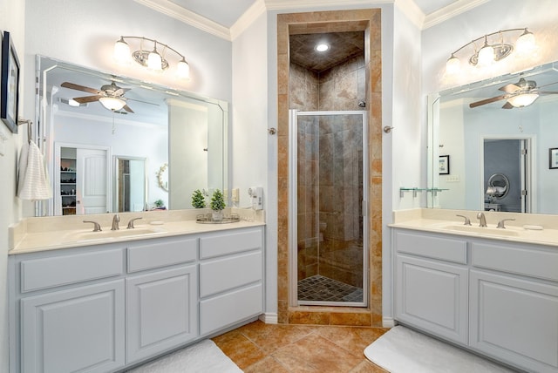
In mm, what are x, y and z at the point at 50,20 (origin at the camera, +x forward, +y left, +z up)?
(1770, 1595, 1158)

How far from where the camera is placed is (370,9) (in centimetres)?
215

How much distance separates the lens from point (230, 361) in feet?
5.62

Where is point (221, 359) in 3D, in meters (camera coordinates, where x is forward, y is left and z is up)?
(1.72, 0.39, -1.18)

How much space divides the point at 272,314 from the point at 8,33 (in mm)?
2387

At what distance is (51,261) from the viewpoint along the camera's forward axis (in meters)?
1.33

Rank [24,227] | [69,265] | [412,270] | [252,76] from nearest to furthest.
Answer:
[69,265], [24,227], [412,270], [252,76]

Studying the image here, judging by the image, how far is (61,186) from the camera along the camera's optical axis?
181cm

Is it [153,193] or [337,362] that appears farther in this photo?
[153,193]

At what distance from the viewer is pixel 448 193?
7.72ft

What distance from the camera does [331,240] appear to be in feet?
9.23

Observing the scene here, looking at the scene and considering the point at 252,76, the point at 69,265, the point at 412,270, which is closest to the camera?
the point at 69,265

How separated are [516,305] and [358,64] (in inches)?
108

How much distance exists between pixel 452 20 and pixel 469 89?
69 centimetres

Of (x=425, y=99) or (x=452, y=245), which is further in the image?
(x=425, y=99)

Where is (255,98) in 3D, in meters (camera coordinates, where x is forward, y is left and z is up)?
(2.36, 0.21, 0.82)

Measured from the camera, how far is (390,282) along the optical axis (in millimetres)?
2141

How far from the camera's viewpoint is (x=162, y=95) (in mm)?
2270

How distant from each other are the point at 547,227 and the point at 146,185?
10.3ft

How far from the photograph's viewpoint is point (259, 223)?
2.23 meters

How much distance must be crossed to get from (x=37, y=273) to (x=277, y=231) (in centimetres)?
154

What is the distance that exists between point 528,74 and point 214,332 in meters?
3.14

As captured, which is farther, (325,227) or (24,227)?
(325,227)
